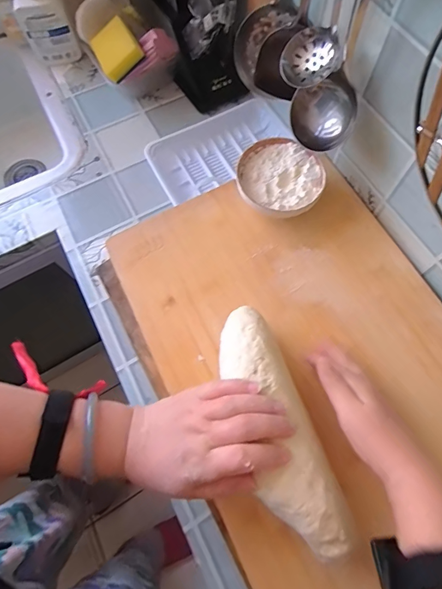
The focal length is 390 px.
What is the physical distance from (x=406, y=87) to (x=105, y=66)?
0.460m

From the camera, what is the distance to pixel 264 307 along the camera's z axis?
1.625 ft

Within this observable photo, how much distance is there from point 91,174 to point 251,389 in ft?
1.512

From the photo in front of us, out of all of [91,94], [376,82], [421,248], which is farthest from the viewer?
[91,94]

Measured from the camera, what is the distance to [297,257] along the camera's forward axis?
51.0 cm

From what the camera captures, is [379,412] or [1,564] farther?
[1,564]

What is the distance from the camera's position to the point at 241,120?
2.054 feet

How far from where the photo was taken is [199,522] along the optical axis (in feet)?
1.663

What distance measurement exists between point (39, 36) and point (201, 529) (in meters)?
0.793

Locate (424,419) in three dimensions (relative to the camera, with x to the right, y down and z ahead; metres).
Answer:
(0.227, 0.130, 0.448)

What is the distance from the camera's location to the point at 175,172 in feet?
2.034

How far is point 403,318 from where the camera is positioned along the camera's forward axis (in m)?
0.479

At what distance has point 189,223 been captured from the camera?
1.704 ft

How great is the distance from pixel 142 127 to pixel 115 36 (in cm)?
15.2

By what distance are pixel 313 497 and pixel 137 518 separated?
1029 millimetres

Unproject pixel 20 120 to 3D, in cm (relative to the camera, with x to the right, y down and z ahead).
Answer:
(-45.0, -40.2, 83.3)

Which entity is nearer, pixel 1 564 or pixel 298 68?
pixel 298 68

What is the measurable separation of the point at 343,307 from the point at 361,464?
16.8cm

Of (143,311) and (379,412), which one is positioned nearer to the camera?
(379,412)

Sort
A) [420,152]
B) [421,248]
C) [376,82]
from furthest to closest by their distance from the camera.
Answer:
[421,248] → [376,82] → [420,152]

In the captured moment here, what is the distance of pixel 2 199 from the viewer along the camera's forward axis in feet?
2.063

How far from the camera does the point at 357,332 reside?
0.473 m

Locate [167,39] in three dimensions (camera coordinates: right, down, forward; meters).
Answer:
(-0.088, -0.432, 0.581)
